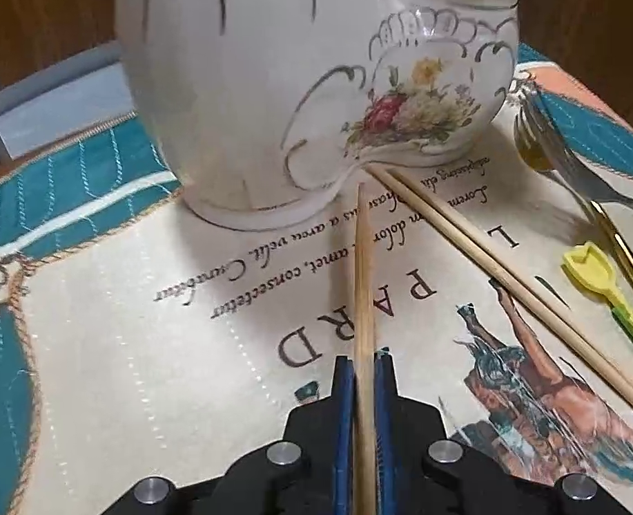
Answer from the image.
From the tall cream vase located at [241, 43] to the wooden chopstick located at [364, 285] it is 3.5 in.
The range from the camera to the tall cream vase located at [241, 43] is 4.0 in.
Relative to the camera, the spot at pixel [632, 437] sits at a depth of 4.4 in.
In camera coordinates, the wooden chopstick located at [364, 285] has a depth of 5.9 in.
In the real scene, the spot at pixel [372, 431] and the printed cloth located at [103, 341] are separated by 3.9 in, point to point.
